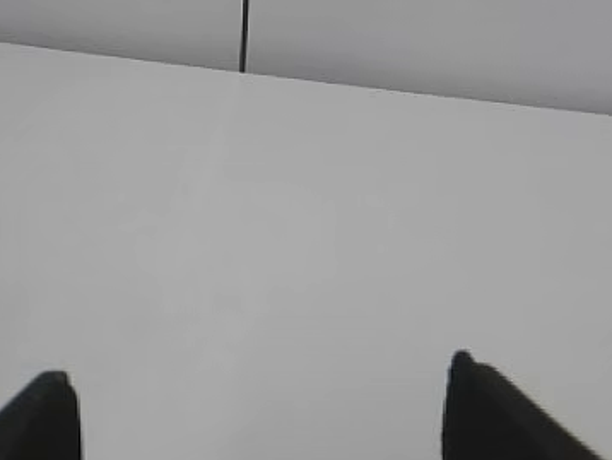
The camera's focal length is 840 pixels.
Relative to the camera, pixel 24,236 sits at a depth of 44 cm.
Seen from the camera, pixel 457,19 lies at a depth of 59 cm.
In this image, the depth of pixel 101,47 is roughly 62 cm.
